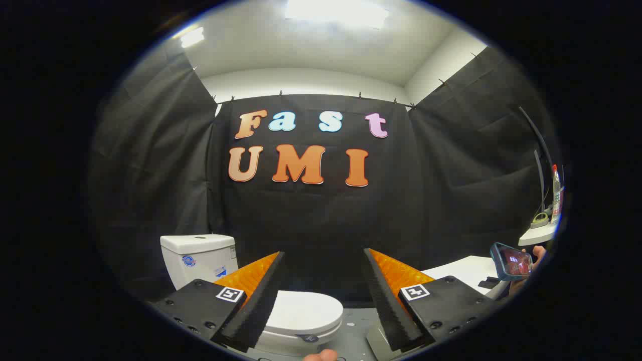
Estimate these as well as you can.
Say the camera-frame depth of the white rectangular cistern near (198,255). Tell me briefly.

It's roughly 15.6 in from the lens.

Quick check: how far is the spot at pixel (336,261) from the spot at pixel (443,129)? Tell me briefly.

Estimated: 58.8 in.

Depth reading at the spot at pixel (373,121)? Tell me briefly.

53.3 in from the camera.

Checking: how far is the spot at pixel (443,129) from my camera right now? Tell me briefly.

40.5 in, roughly.

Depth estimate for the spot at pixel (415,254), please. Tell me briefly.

Depth: 42.3 in.

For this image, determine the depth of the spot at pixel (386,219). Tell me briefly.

The depth is 45.6 in.

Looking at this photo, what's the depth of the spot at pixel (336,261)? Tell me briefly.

Somewhere near 43.3 in.

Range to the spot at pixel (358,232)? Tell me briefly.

I'd estimate 45.0 in.

